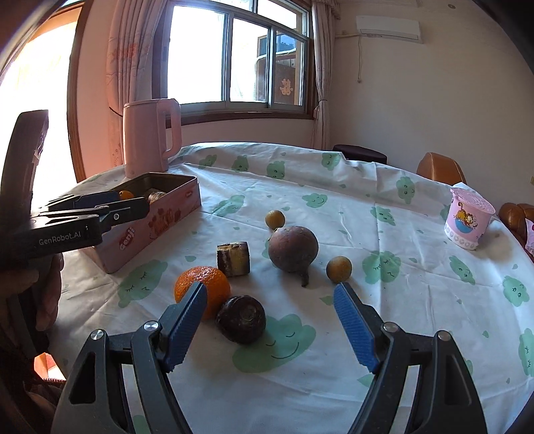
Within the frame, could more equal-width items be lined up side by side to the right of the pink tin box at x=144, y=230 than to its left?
yes
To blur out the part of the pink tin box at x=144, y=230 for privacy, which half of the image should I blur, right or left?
left
